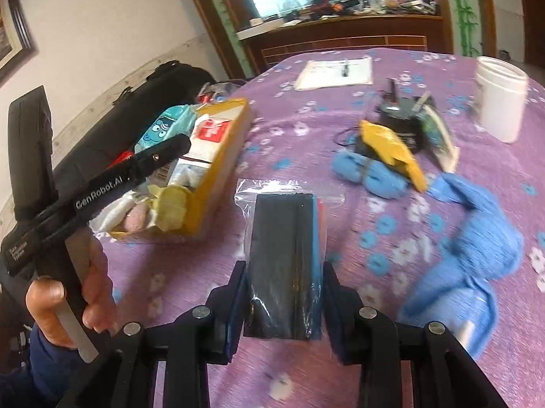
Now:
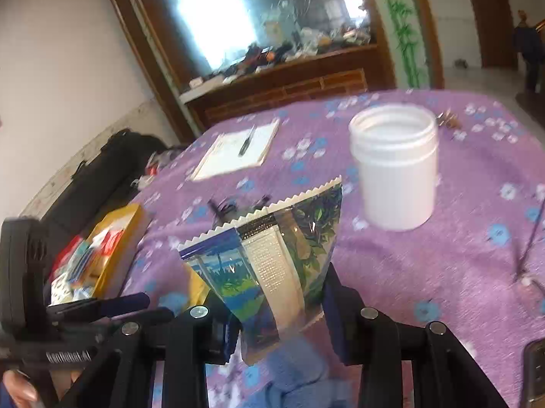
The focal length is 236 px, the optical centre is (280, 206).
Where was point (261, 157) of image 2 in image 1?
[369, 79]
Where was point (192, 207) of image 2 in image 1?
[309, 107]
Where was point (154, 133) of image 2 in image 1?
[203, 67]
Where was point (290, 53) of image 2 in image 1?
[357, 8]
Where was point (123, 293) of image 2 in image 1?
[237, 175]
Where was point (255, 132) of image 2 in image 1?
[350, 62]
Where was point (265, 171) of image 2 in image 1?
[379, 88]
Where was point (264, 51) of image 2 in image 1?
[331, 2]
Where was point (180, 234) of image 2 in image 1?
[312, 121]
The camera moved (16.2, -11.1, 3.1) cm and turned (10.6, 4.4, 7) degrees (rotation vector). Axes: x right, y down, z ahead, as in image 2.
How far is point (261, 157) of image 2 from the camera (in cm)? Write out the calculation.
In image 1: (369, 79)
Lens distortion: too large to triangulate
Depth by eye ≈ 44.2 cm
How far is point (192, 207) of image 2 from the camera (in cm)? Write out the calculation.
In image 1: (309, 107)
Lens distortion: too large to triangulate
Depth by eye ≈ 40.7 cm
